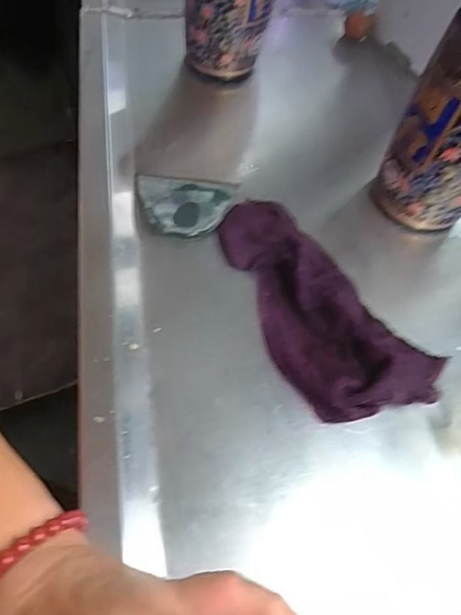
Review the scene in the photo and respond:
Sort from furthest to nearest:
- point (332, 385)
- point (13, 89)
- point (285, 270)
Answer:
point (13, 89) → point (285, 270) → point (332, 385)

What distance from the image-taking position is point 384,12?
0.528 m

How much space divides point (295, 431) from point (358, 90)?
0.422 metres

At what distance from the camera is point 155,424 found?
0.327 m

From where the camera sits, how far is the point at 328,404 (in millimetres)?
330

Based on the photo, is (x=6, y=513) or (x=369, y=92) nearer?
(x=6, y=513)

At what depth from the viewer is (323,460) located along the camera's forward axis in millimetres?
331

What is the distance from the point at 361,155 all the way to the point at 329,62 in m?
0.127

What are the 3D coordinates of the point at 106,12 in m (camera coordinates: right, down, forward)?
(-0.129, -0.307, 0.504)

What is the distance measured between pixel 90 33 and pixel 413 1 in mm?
329

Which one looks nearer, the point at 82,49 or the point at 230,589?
the point at 230,589

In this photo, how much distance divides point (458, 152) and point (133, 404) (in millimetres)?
273

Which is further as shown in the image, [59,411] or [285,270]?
[59,411]

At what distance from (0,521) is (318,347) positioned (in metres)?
0.214

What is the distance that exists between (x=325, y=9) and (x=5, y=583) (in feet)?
2.000

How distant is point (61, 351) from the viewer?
0.955 m

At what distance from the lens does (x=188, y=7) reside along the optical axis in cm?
44.3

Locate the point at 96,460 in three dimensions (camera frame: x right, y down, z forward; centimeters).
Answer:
(-7.9, 8.9, 30.5)

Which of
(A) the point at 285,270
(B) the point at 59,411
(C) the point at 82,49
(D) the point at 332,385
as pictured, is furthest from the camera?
(B) the point at 59,411

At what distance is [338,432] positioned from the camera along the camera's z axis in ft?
1.113

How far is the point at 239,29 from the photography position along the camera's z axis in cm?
44.2

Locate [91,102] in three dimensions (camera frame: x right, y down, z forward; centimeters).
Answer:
(-16.9, -24.9, 59.5)

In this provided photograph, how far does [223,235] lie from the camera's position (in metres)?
0.400
